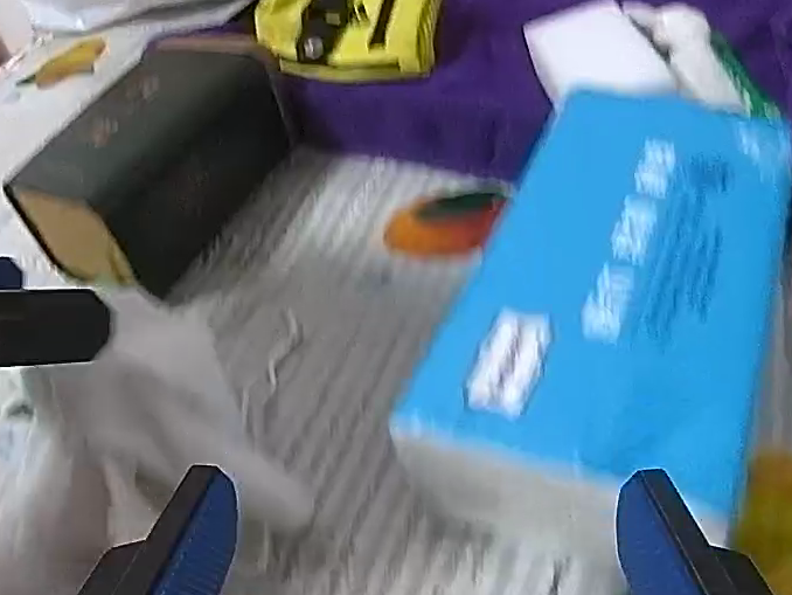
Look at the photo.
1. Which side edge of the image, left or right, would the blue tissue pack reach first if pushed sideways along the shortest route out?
right
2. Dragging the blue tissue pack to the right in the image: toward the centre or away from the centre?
away from the centre
